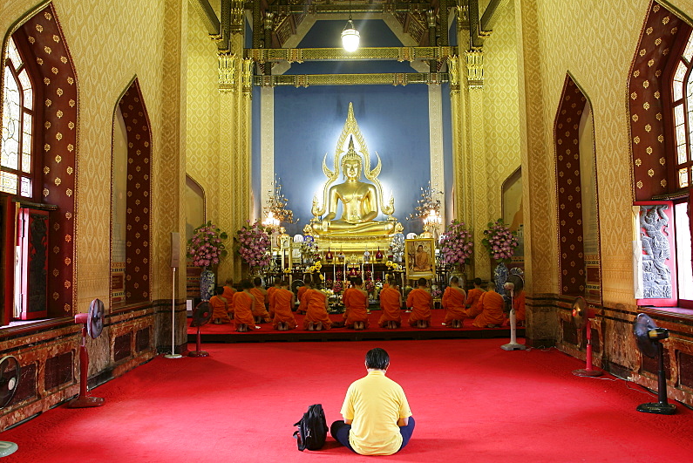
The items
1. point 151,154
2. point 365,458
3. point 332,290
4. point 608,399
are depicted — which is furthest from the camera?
point 332,290

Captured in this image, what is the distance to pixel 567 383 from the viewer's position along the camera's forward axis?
6597mm

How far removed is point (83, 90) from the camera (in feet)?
21.1

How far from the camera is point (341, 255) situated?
16.7 meters

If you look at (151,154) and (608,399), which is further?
(151,154)

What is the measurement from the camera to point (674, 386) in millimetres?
5549

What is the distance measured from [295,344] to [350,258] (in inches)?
280

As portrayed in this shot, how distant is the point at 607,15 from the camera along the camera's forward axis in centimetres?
663

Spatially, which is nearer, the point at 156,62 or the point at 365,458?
the point at 365,458

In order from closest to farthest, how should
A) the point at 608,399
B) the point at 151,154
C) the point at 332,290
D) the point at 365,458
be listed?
the point at 365,458 < the point at 608,399 < the point at 151,154 < the point at 332,290

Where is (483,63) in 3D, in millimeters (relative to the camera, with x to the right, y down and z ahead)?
(3235, -3976, 14705)

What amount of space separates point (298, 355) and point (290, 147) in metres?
11.0

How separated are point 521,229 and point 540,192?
15.7 ft

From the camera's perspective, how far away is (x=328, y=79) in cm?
1776

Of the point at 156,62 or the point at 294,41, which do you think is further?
the point at 294,41

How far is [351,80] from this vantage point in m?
17.8

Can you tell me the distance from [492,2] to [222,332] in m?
9.27

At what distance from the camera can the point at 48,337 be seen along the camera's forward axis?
5.70 metres

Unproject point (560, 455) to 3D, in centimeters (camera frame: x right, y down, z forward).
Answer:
(143, 149, 420)

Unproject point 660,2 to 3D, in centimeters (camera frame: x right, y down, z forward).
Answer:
(275, -201, 541)

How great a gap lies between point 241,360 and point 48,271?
3041 millimetres

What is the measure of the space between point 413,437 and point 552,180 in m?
5.14

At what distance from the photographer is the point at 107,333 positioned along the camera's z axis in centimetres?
703
